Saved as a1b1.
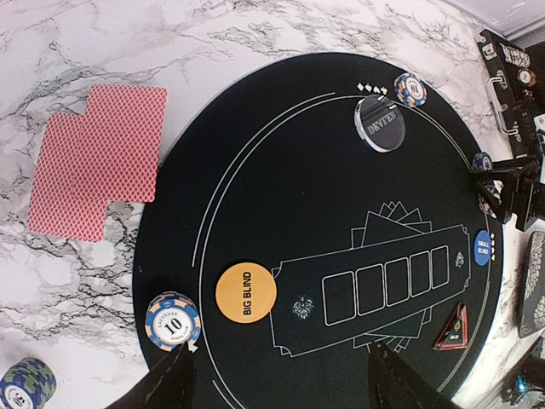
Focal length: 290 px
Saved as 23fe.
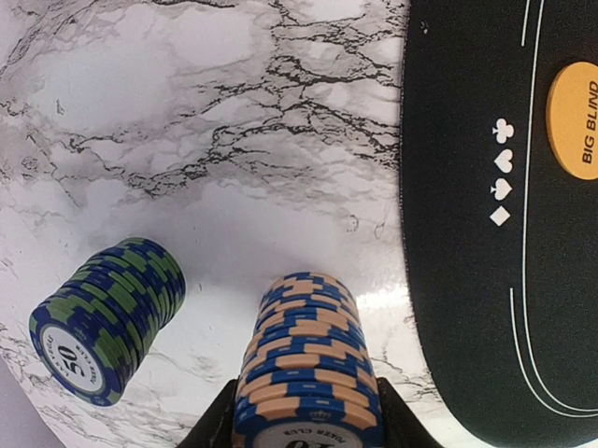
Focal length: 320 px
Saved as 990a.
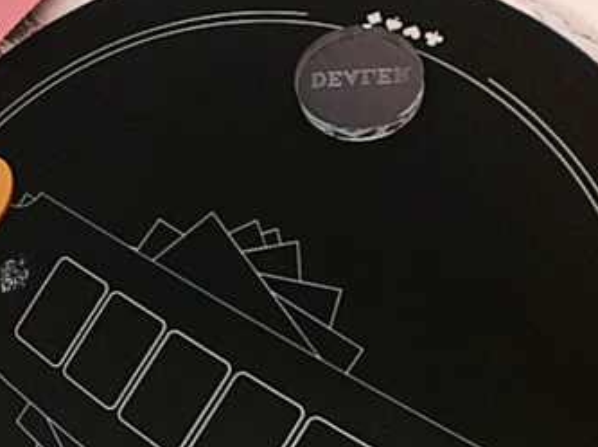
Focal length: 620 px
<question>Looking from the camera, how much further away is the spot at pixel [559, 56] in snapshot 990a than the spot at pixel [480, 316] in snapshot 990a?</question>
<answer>39 mm.</answer>
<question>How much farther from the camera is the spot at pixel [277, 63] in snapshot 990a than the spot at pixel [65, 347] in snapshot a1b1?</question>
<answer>132 mm.</answer>
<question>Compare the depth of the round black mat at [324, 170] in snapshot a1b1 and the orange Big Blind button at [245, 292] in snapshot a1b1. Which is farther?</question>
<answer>The round black mat.</answer>
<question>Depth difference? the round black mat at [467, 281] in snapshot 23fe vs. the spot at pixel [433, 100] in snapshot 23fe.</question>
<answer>20 mm.</answer>
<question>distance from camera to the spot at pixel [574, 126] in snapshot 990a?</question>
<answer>260 mm.</answer>
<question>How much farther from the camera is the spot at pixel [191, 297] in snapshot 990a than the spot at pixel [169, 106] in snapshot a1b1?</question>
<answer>52 mm.</answer>
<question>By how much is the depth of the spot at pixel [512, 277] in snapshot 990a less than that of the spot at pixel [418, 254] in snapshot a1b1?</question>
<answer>43 mm.</answer>
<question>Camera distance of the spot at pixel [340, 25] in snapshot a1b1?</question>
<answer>274 mm.</answer>
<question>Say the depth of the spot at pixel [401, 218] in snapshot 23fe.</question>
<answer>111 mm.</answer>
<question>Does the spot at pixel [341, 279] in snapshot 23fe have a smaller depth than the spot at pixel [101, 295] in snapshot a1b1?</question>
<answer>Yes.</answer>
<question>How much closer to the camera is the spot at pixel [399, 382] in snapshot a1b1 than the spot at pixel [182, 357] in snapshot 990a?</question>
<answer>188 mm.</answer>
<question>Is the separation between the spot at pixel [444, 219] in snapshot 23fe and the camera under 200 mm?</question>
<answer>Yes.</answer>
